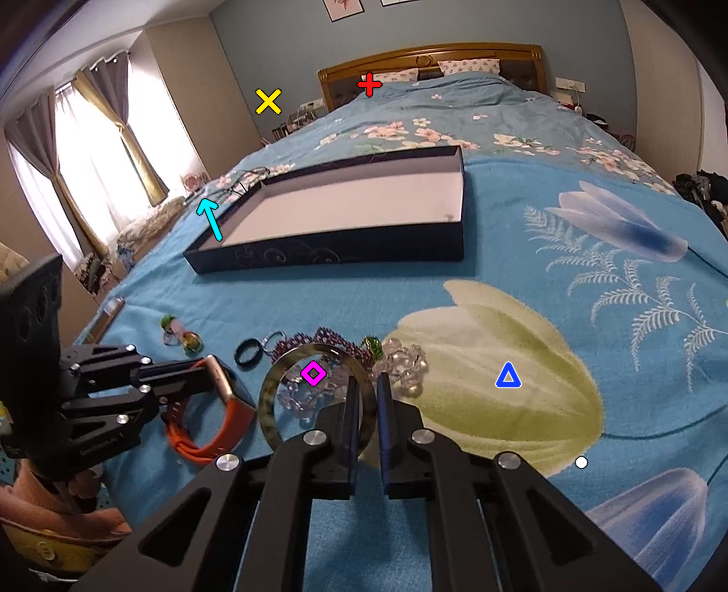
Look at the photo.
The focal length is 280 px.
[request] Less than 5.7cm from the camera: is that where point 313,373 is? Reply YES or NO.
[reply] NO.
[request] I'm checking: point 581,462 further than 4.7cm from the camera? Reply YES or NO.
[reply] YES.
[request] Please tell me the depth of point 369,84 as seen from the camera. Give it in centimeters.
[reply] 158.2
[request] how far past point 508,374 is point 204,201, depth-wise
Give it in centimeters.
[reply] 75.7
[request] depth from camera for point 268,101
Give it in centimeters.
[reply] 206.1
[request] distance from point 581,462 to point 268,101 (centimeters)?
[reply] 313.9
